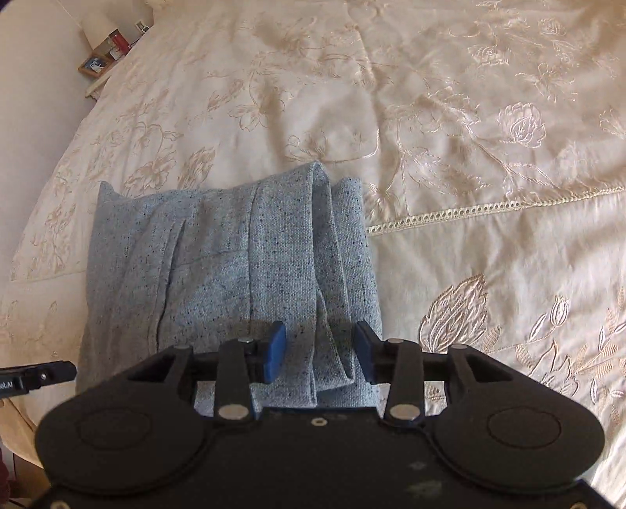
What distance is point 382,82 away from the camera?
0.25 m

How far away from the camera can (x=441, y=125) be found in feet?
0.69

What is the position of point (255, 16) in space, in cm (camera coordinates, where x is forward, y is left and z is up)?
(44.3, 13.7, 51.8)

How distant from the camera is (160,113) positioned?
36.5 centimetres

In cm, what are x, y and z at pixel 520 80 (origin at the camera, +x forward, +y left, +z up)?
(20.7, -21.2, 19.2)

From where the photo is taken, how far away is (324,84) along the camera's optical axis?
10.68 inches

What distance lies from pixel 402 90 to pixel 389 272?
186 millimetres

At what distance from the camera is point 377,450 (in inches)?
1.83

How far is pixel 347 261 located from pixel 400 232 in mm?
53

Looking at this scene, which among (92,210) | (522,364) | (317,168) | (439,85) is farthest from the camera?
(92,210)

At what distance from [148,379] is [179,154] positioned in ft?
0.98

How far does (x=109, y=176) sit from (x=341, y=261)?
0.41 m

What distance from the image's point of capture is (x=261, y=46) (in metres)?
0.36

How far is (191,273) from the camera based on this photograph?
17.3 centimetres

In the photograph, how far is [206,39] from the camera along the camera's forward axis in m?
0.47

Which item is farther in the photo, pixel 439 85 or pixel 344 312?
pixel 439 85

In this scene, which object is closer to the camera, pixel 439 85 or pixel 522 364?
pixel 522 364

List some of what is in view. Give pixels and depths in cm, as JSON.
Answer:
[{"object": "cream embroidered satin bedspread", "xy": [488, 165], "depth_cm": 18.7}, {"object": "folded grey knit pants", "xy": [234, 270], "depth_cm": 16.2}]
